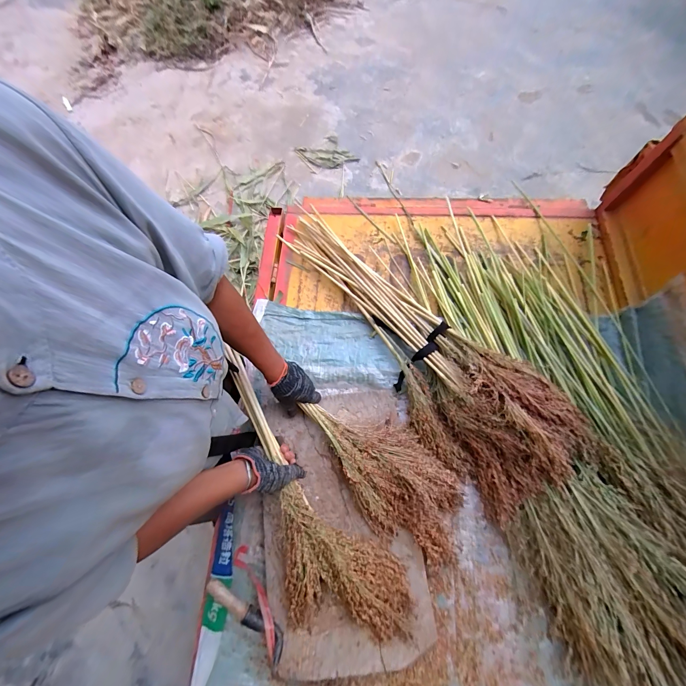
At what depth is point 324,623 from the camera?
1.806ft

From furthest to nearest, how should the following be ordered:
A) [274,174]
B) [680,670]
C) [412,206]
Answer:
[274,174], [412,206], [680,670]

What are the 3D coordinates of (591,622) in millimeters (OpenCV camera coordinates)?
(415, 467, 500)

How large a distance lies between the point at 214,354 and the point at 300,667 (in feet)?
1.957

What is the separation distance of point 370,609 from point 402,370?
44.5cm

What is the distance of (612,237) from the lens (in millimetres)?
815

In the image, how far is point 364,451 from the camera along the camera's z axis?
595 millimetres

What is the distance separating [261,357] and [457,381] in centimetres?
41.2

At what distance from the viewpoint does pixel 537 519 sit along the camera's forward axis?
0.586 metres

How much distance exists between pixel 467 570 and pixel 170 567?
1062 mm

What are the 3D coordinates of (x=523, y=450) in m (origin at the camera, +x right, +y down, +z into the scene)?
(0.347, 0.206, 0.576)

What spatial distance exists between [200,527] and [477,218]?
1.442m

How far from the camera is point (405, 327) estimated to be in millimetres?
727

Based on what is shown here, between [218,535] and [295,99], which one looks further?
[295,99]

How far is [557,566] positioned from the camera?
546 millimetres

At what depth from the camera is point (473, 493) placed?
2.101 ft

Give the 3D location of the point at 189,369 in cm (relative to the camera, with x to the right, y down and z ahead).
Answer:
(-15.6, 2.7, 30.4)

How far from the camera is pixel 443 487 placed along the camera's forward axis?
575 mm

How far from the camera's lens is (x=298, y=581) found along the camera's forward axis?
0.500 metres

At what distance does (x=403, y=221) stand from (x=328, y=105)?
1587mm

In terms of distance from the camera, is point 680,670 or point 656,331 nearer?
point 680,670

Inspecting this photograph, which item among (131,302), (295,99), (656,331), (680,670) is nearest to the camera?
(131,302)

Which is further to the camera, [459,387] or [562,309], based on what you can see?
[562,309]
